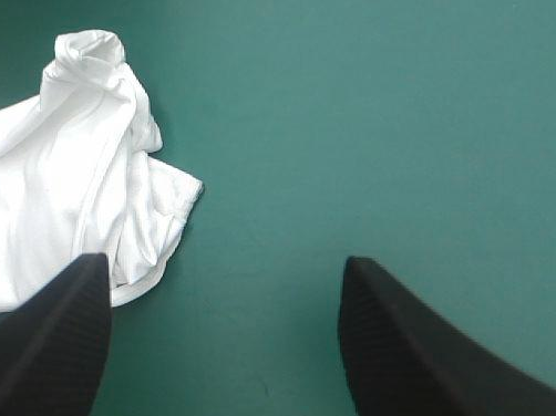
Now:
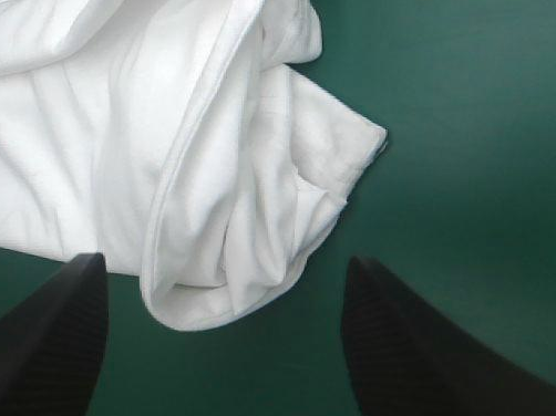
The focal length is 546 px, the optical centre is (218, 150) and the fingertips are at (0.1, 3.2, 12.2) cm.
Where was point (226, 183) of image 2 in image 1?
[120, 207]
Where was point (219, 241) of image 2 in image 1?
[116, 245]
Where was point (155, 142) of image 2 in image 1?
[70, 194]
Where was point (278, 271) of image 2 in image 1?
[152, 260]
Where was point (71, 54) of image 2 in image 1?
[0, 156]
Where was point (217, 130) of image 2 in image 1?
[113, 179]
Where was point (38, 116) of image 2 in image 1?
out of view
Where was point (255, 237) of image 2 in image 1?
[137, 241]
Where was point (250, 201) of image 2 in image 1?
[132, 222]
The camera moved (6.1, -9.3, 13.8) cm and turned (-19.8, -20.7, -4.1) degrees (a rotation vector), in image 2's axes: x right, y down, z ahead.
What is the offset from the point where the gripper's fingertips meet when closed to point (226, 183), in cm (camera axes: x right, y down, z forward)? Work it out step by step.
In image 1: (120, 207)
Lens distortion: small
Corrected for the turn = (120, 207) rotated by (19.8, 20.7, 4.1) degrees = (324, 13)
Shift in y = 13 - 183 = -170 px
Pixels from centre = 13 - 150 = -137 px
Depth = (focal length · move down - pixels from centre · move ahead) / shift = (546 · (-9.3) - (-137) · 13.8) / (-170) = (-5077.8 - (-1890.6)) / (-170) = -3187.2 / (-170) = 18.7 cm
Right of the camera = (x - centre x) · depth / focal length = (226 - 218) · 18.7 / 546 = 0.3 cm
Down from the camera = (y - centre y) · depth / focal length = (183 - 150) · 18.7 / 546 = 1.1 cm
Offset = (right, down, depth) - fingertips = (0.3, 1.1, 18.7) - (0.1, 3.2, 12.2) = (0.2, -2.1, 6.5) cm
Would the fingertips close on that exact spot? no
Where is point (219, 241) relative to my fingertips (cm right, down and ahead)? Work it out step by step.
In image 1: (116, 245)
Lens distortion: small
Corrected for the turn = (116, 245) rotated by (19.8, 20.7, 4.1) degrees = (318, 52)
Shift in y = 52 - 241 = -189 px
Pixels from centre = 52 - 150 = -98 px
Depth = (focal length · move down - pixels from centre · move ahead) / shift = (546 · (-9.3) - (-98) · 13.8) / (-189) = (-5077.8 - (-1352.4)) / (-189) = -3725.4 / (-189) = 19.7 cm
Right of the camera = (x - centre x) · depth / focal length = (219 - 218) · 19.7 / 546 = 0.0 cm
Down from the camera = (y - centre y) · depth / focal length = (241 - 150) · 19.7 / 546 = 3.3 cm
Offset = (right, down, depth) - fingertips = (0.0, 3.3, 19.7) - (0.1, 3.2, 12.2) = (-0.1, 0.1, 7.5) cm
Would the fingertips close on that exact spot? no
